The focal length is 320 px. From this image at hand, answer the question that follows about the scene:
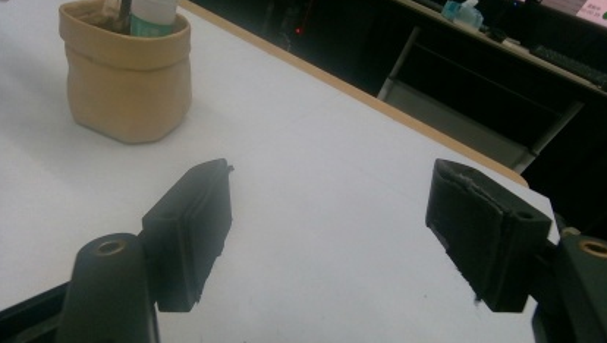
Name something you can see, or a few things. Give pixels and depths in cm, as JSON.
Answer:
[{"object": "white tube", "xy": [151, 10], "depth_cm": 19.2}, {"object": "cup", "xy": [126, 76], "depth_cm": 19.1}]

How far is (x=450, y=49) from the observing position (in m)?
1.463

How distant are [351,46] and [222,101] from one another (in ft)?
5.081

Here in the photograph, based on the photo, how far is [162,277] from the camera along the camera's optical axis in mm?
68

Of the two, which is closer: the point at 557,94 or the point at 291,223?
the point at 291,223

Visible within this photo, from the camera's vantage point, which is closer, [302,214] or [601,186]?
[302,214]

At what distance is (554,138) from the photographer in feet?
5.380

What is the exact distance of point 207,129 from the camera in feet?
0.881

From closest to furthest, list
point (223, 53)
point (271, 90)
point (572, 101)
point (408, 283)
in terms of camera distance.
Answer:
point (408, 283) → point (271, 90) → point (223, 53) → point (572, 101)

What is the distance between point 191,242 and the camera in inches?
2.72

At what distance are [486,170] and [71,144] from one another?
410 millimetres

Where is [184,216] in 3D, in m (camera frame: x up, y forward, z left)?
(-0.009, 0.067, 0.025)

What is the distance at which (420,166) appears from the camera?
337 millimetres

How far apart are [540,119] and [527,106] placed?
0.275ft

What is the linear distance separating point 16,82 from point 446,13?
4.080 feet

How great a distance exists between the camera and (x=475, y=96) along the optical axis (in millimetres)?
1508

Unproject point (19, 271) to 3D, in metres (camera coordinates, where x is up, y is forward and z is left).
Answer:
(-0.045, 0.141, 0.126)

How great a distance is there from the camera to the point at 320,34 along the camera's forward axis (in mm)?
1843
